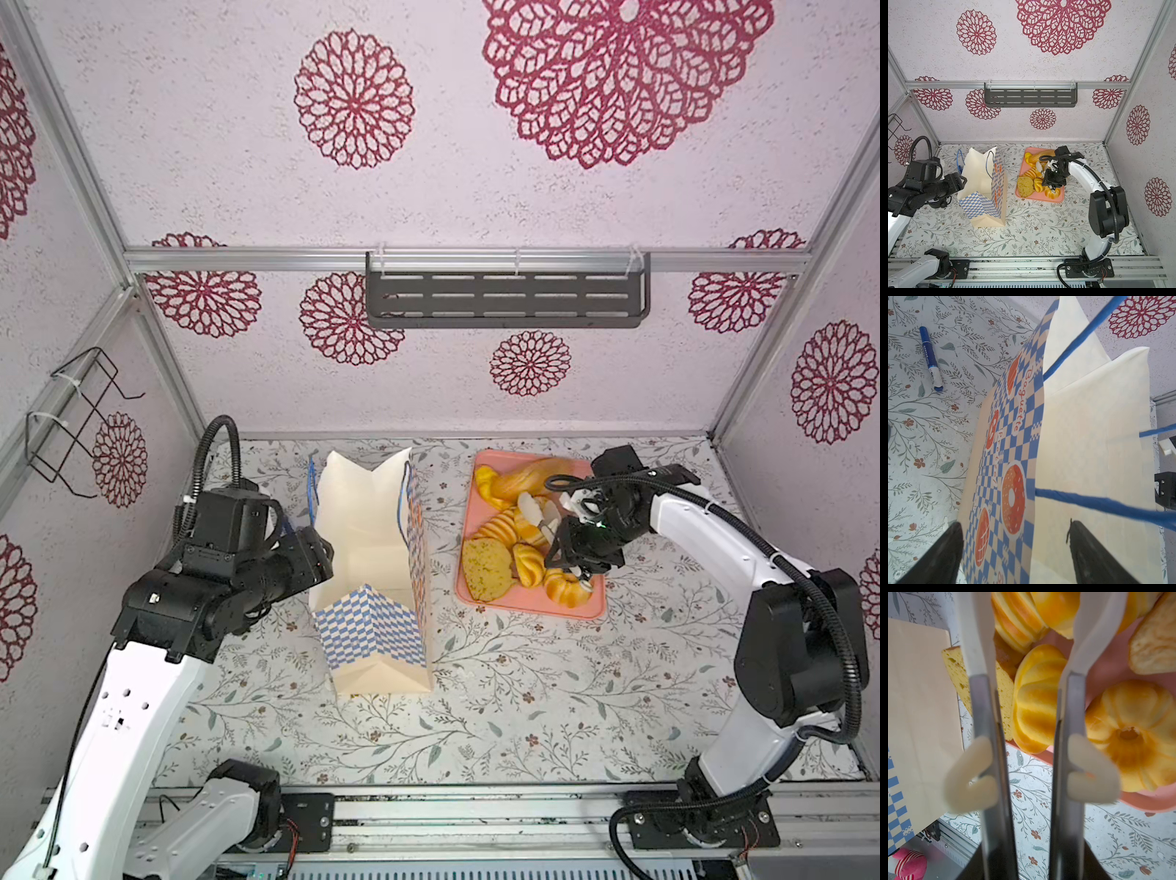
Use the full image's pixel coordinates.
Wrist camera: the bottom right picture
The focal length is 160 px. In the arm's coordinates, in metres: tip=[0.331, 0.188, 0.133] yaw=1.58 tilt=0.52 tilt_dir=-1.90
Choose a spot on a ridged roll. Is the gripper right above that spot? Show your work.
Ridged roll: pixel (1037, 704)
Going straight down, the gripper lands at: (1079, 749)
Error right in the image ≈ -0.020 m
Error up in the image ≈ 0.058 m
Image right, in the arm's axes = (cos(yaw), sin(yaw)) = (cos(1.58), sin(1.58)) = (-0.009, 1.000)
Image up, in the arm's axes = (-sin(yaw), cos(yaw)) = (-1.000, -0.009)
Move = error right × image right + error up × image up = -0.020 × (-0.009, 1.000) + 0.058 × (-1.000, -0.009) = (-0.058, -0.021) m
New position = tip + move = (0.331, 0.188) + (-0.058, -0.021) = (0.273, 0.167) m
Length of the move = √((-0.058)² + (-0.021)²) = 0.062 m
Lined up (within 0.02 m)? 0.062 ≥ 0.02, so no
